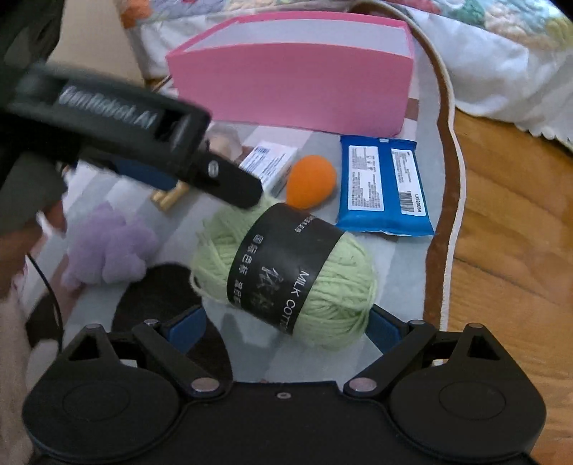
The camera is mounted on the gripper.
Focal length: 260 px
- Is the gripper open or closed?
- Open, around the yarn
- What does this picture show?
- A black gripper reaches around a skein of pale green yarn on a patterned mat, with a pink box, a blue packet, an orange object and a purple toy nearby on a wooden floor.
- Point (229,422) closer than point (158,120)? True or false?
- true
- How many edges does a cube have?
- Twelve edges
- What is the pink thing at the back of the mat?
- It is an open pink box with a white inside.
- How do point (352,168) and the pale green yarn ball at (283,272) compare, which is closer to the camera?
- the pale green yarn ball at (283,272)
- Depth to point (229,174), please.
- 109 millimeters
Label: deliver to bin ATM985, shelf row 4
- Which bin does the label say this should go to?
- It should go to bin ATM985.
